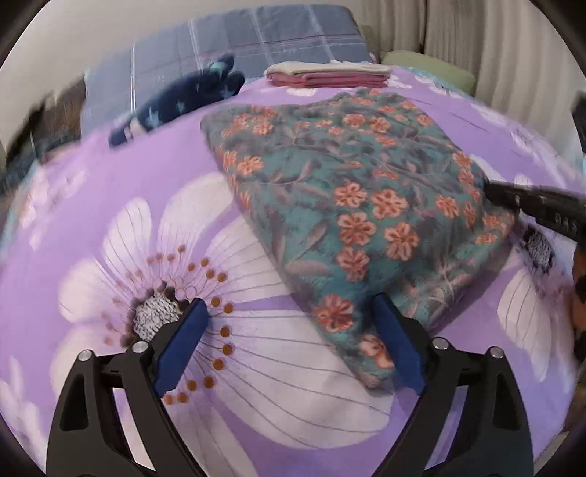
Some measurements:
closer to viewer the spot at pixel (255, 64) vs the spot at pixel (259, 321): spot at pixel (259, 321)
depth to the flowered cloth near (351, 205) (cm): 11.5
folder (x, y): Not visible.
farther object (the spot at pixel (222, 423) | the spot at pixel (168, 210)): spot at pixel (168, 210)
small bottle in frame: False.
